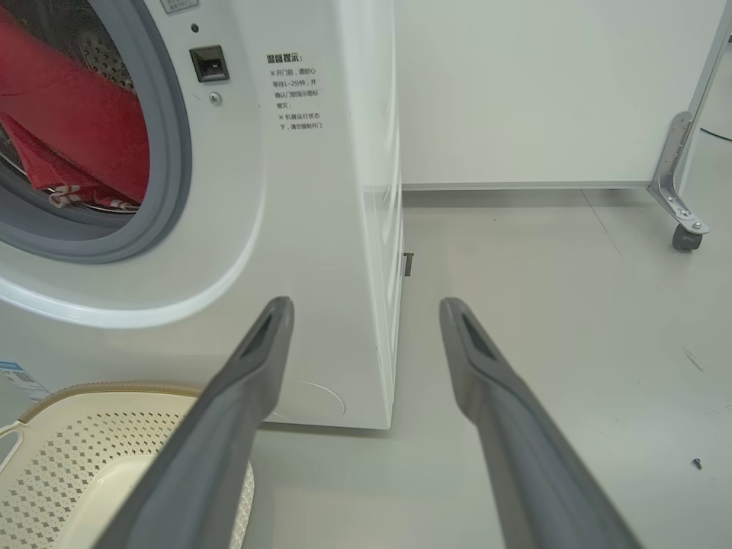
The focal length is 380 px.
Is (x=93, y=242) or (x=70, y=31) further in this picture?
(x=70, y=31)

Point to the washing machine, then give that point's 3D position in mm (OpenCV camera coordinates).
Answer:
[321,191], at (-31, -57, 258)

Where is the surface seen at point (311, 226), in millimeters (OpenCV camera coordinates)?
(-41, -35, 278)

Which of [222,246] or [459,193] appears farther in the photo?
[459,193]

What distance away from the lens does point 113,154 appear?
1.141ft

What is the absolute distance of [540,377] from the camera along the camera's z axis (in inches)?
21.59

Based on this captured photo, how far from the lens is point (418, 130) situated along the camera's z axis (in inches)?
31.14

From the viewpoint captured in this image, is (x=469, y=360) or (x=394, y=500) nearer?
(x=469, y=360)

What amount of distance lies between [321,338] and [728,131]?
1428mm

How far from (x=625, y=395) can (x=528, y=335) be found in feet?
0.48

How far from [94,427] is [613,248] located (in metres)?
0.91

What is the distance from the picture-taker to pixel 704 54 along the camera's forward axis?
0.64 meters

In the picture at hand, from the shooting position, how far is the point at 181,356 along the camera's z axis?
405 millimetres

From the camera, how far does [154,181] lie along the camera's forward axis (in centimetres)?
28.2

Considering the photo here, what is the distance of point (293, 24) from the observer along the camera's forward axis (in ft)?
0.64

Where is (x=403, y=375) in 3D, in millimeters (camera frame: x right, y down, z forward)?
(55, 149, 562)

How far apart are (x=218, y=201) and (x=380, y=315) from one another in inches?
6.93

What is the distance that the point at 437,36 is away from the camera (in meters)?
0.67
